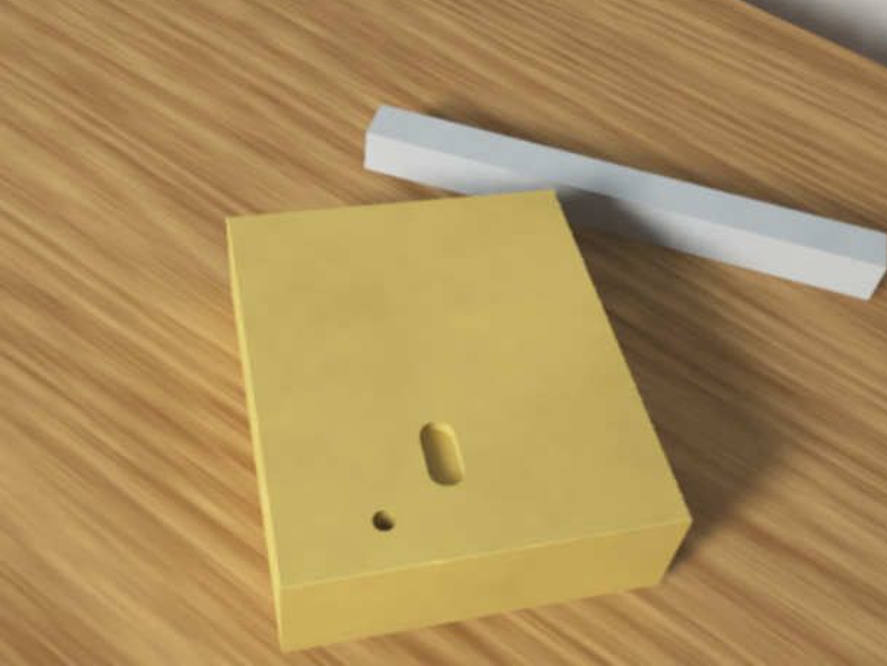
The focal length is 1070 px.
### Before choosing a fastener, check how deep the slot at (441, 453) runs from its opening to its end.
Approximately 0.5cm

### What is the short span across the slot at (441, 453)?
Approximately 1.2cm

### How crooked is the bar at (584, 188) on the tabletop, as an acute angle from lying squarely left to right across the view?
Approximately 15°

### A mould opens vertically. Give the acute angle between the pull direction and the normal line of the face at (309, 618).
Approximately 90°

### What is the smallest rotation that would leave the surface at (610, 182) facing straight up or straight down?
Approximately 0°

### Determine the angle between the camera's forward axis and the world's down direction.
Approximately 40°

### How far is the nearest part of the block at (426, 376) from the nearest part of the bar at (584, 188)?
Approximately 3.1cm

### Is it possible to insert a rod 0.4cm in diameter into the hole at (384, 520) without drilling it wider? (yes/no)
Yes

